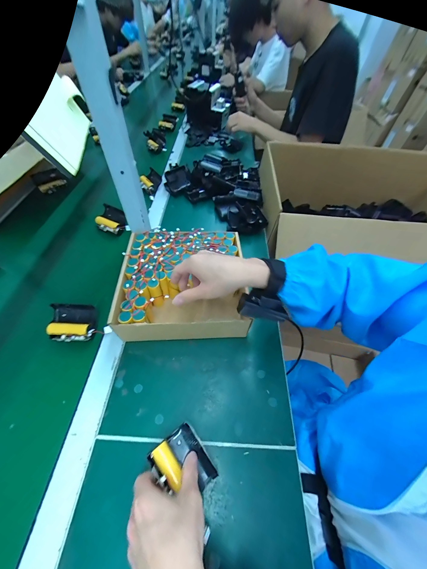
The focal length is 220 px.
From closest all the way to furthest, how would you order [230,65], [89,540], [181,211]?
[89,540], [181,211], [230,65]

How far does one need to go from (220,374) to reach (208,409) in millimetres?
57

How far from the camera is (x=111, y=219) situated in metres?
0.60

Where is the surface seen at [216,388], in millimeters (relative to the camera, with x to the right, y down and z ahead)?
(4, 176, 370)

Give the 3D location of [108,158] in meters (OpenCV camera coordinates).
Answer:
(-0.188, -0.227, 0.392)

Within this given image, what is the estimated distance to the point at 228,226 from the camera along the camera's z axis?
1.948 feet

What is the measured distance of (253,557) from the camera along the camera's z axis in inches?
10.17

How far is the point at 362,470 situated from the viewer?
243 mm

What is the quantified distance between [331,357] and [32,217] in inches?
45.24

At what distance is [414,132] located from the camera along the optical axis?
1857mm

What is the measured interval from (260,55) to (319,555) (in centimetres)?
249.5

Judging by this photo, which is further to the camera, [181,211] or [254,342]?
[181,211]

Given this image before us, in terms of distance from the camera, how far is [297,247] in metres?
0.58

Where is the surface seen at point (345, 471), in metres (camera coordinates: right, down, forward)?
(0.159, 0.225, 0.264)

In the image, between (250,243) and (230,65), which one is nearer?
(250,243)

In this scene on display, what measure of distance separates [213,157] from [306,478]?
3.109 feet

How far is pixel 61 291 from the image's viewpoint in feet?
1.65

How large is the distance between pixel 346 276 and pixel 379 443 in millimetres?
200

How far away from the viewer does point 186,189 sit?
0.70m

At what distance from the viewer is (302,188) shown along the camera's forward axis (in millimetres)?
1015

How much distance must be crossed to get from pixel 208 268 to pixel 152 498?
264 mm

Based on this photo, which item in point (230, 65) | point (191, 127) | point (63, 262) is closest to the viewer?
point (63, 262)

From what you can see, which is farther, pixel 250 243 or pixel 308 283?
pixel 250 243
